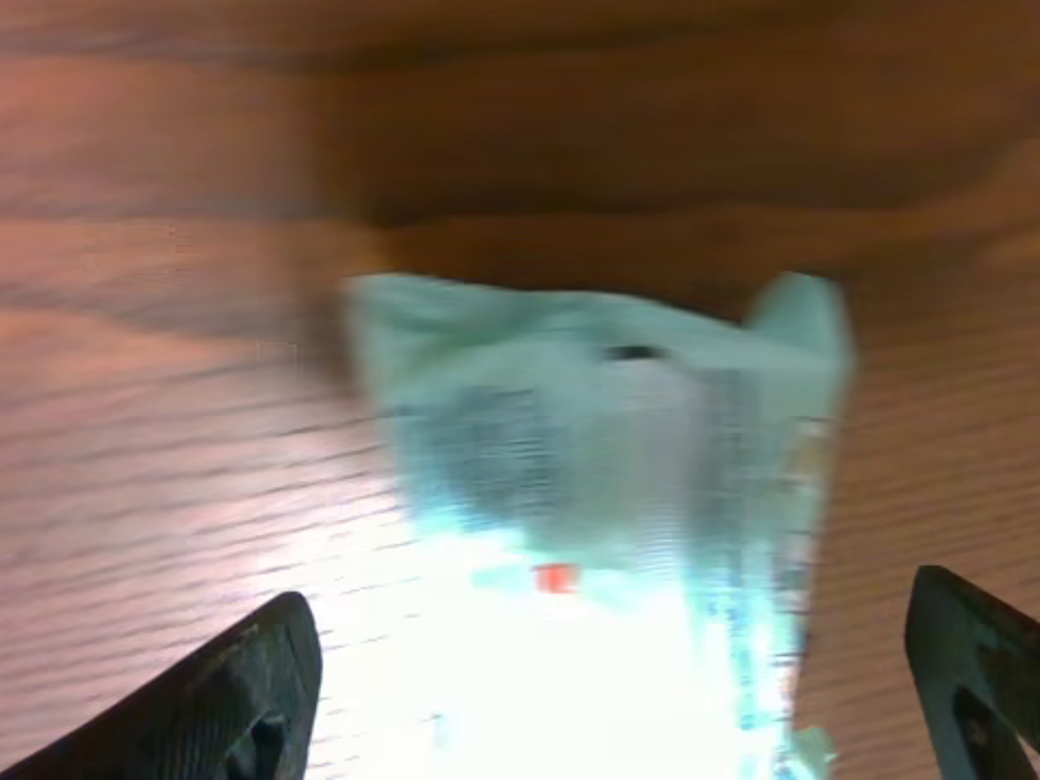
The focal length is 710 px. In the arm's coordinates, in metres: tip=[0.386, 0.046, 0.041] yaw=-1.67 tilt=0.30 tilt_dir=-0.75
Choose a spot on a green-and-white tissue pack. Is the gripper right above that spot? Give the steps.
Green-and-white tissue pack: at (609, 421)
Going straight down, the gripper lands at: (553, 512)
Gap right in the picture ≈ 0.011 m
Gap up in the picture ≈ 0.018 m
Picture right, in the arm's axes = (cos(yaw), sin(yaw)) = (cos(-1.67), sin(-1.67)) = (-0.099, -0.995)
Picture up, in the arm's axes = (-sin(yaw), cos(yaw)) = (0.995, -0.099)
Move = gap right · picture right + gap up · picture up = 0.011 · (-0.099, -0.995) + 0.018 · (0.995, -0.099) = (0.017, -0.013) m
New position = tip + move = (0.386, 0.046) + (0.017, -0.013) = (0.403, 0.033) m
Length of the move = √(0.017² + (-0.013)²) = 0.021 m
Lined up (within 0.02 m)? 0.021 ≥ 0.02, so no
